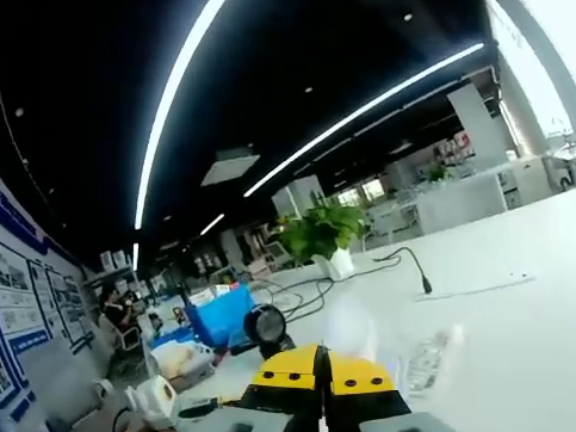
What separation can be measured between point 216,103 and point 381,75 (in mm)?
2312

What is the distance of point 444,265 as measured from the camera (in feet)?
1.93

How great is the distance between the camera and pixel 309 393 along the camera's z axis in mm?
67

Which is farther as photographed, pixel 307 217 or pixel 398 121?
pixel 398 121

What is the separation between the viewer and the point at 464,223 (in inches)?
35.93

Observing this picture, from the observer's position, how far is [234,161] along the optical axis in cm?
426.9

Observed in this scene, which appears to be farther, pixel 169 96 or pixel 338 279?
pixel 169 96

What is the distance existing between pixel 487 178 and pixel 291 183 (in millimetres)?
4761

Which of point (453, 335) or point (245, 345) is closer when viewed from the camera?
point (453, 335)

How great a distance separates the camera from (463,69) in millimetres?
3191

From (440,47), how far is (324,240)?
11.558ft

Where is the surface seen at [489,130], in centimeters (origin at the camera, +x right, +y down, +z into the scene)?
(389.9, -179.8, 362.6)

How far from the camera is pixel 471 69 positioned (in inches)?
124.91

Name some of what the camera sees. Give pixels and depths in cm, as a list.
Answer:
- black round fan (259, 325): 48.6 cm
- potted plant (320, 229): 98.6 cm
- blue box (216, 312): 78.0 cm
- thin desk microphone (423, 278): 49.3 cm

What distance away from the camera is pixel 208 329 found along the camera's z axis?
739 millimetres

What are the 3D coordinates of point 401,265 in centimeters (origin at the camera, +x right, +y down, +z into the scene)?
(38.0, 16.8, 78.1)

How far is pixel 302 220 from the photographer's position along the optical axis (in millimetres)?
1046

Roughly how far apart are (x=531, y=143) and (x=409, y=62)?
9.535 feet
